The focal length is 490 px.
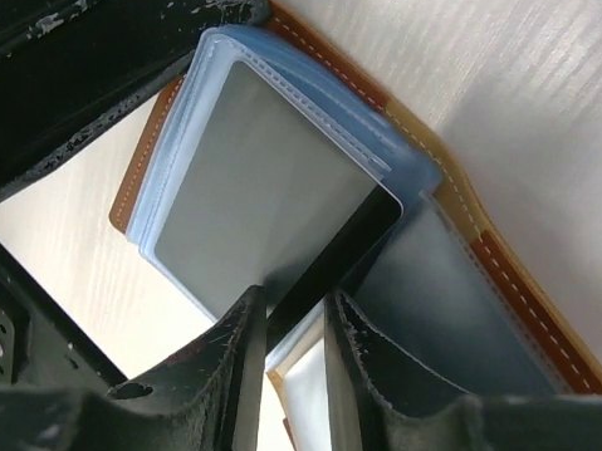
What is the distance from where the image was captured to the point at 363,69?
0.123 metres

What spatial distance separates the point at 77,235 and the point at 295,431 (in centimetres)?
13.3

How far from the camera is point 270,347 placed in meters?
0.156

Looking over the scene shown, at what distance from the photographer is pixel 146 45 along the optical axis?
0.115 m

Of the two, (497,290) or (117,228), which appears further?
(117,228)

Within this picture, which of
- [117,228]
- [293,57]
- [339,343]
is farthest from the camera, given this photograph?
[117,228]

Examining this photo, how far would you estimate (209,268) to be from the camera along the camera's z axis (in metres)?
0.157

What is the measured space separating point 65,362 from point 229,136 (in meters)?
0.201

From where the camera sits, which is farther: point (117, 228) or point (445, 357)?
point (117, 228)

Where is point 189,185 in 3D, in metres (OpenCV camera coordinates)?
(-0.033, -0.012, 0.147)

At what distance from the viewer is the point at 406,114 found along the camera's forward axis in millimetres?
120

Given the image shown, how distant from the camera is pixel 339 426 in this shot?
0.098 m

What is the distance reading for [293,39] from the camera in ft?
0.428

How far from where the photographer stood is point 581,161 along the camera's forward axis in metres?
0.102

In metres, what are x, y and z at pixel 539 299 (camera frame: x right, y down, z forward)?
(0.056, 0.017, 0.114)

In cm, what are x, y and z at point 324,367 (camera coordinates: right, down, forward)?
(0.7, 4.2, 14.6)

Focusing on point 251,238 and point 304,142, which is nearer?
point 304,142

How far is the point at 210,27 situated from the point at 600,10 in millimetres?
85

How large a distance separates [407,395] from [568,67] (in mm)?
74

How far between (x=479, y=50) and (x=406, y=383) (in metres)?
0.073

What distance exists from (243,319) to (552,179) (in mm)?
75

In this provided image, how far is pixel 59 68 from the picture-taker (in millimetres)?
108

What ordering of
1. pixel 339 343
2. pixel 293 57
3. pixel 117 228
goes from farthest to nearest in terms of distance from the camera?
1. pixel 117 228
2. pixel 293 57
3. pixel 339 343
